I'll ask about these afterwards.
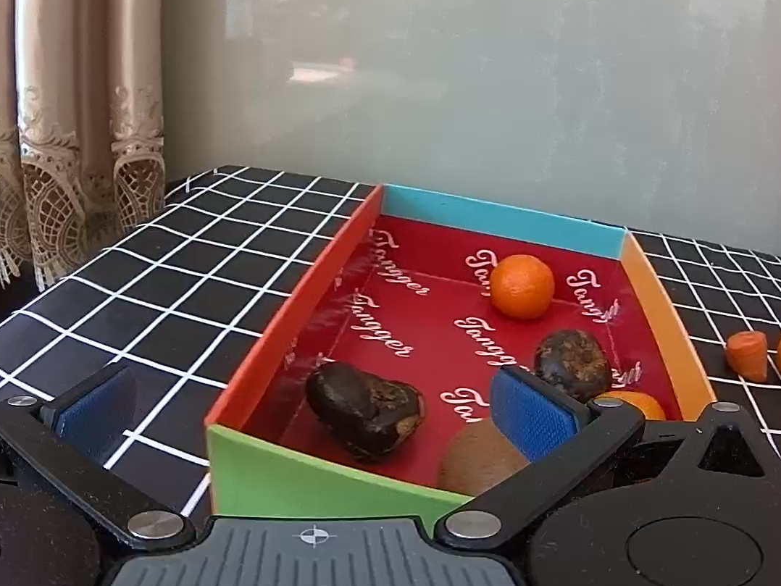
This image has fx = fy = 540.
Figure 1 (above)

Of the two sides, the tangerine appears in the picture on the right.
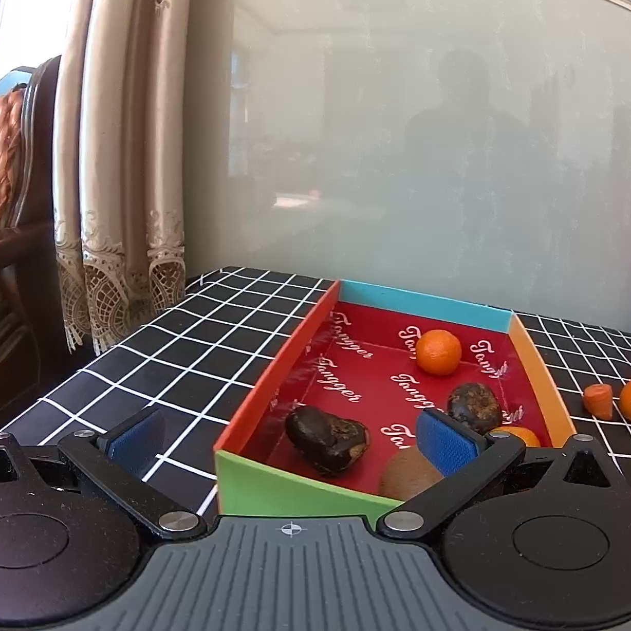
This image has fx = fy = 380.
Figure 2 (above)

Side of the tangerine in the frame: right.
